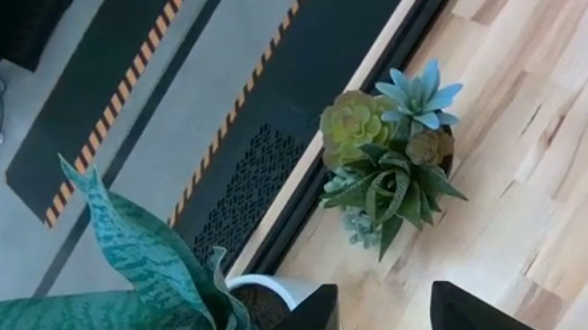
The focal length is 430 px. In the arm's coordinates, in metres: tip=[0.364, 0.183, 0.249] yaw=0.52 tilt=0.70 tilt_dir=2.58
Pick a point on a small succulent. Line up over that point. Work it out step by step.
Small succulent: at (394, 157)
Spot straight below the gripper: (478, 328)
Gap right in the picture ≈ -0.034 m
Gap up in the picture ≈ 0.107 m
Picture right, in the arm's axes = (cos(yaw), sin(yaw)) = (cos(0.52), sin(0.52)) = (0.868, 0.497)
Picture up, in the arm's axes = (-sin(yaw), cos(yaw)) = (-0.497, 0.868)
Move = gap right · picture right + gap up · picture up = -0.034 · (0.868, 0.497) + 0.107 · (-0.497, 0.868) = (-0.083, 0.076) m
Target = tip + move = (0.364, 0.183) + (-0.083, 0.076) = (0.281, 0.259) m
Distance to move = √((-0.083)² + 0.076²) = 0.113 m
Lined up before the move (within 0.02 m)? 0.113 ≥ 0.02, so no
